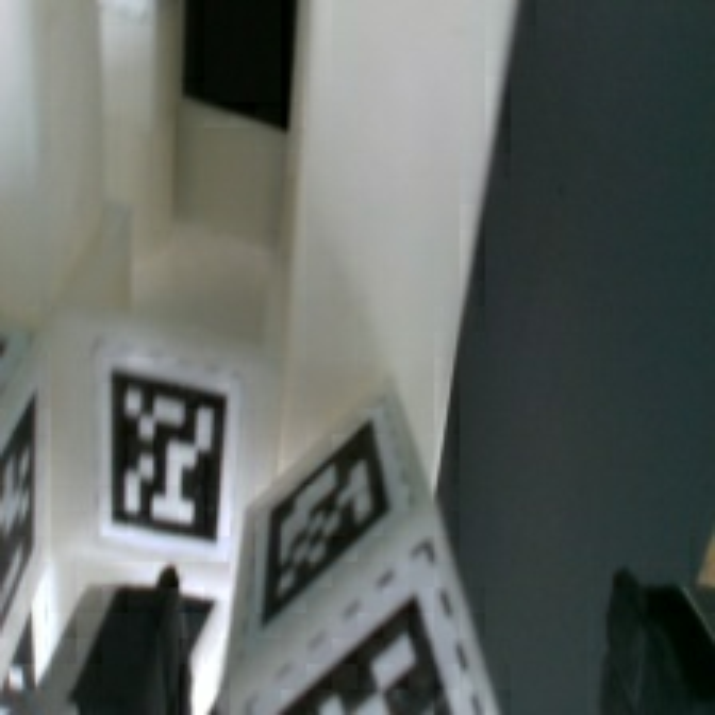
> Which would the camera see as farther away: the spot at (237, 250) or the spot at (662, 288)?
the spot at (662, 288)
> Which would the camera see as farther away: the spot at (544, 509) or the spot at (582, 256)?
the spot at (544, 509)
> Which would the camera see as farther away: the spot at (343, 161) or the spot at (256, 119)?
the spot at (256, 119)
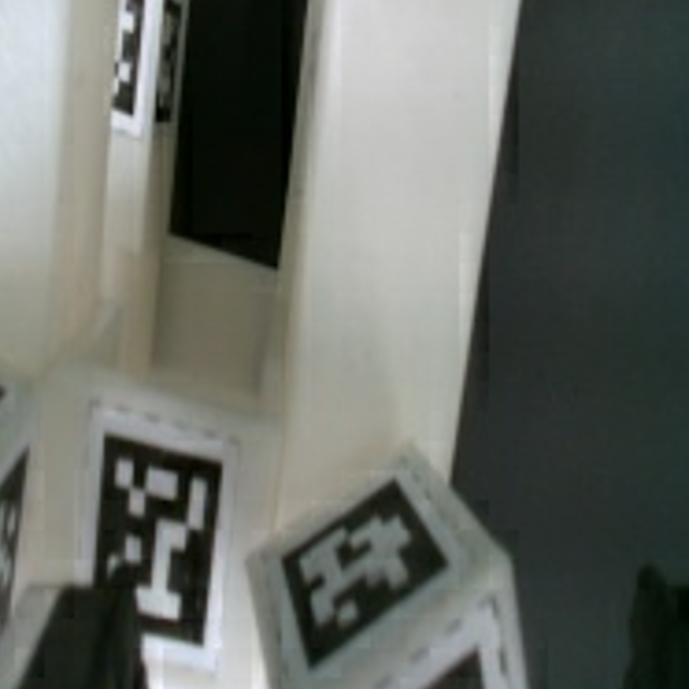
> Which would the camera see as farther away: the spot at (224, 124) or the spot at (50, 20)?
the spot at (224, 124)
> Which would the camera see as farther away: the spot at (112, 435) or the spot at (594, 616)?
the spot at (594, 616)
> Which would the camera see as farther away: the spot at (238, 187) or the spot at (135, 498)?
the spot at (238, 187)
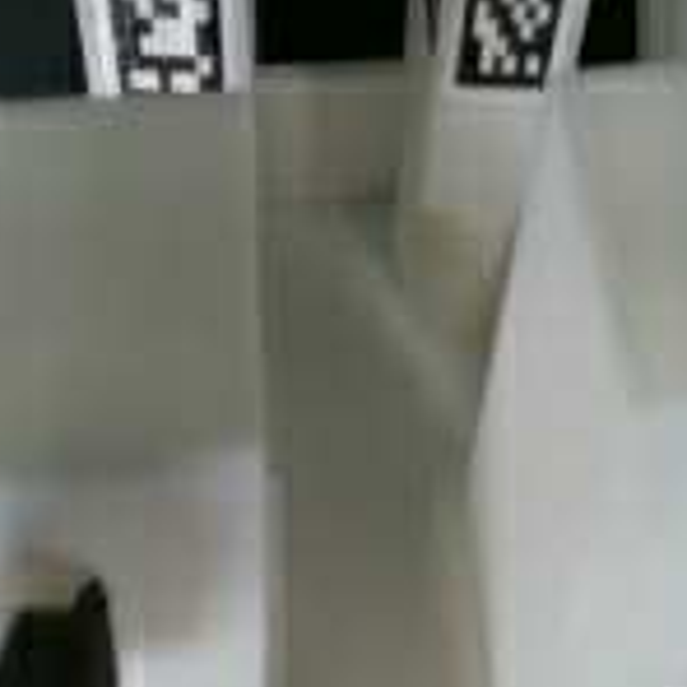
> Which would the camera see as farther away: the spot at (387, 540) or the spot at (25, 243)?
the spot at (387, 540)
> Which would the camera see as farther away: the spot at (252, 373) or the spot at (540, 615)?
the spot at (540, 615)
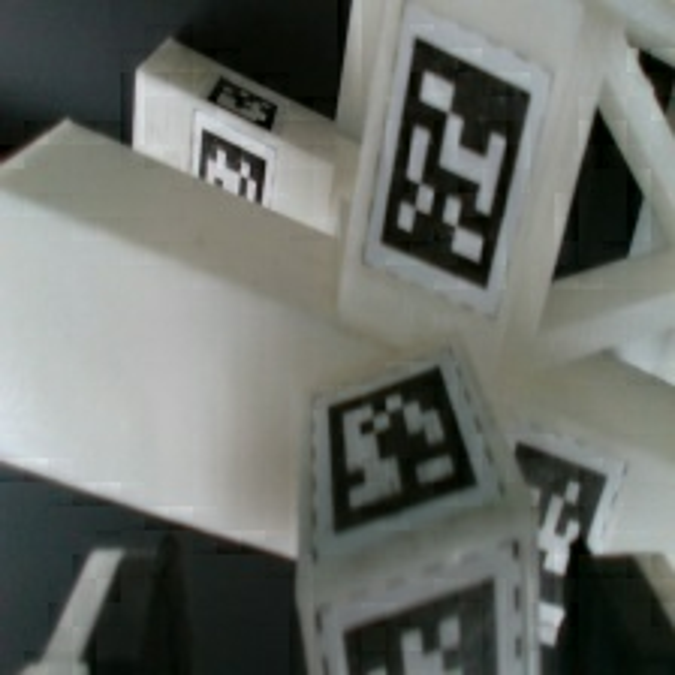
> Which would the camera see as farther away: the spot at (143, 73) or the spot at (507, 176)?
the spot at (143, 73)
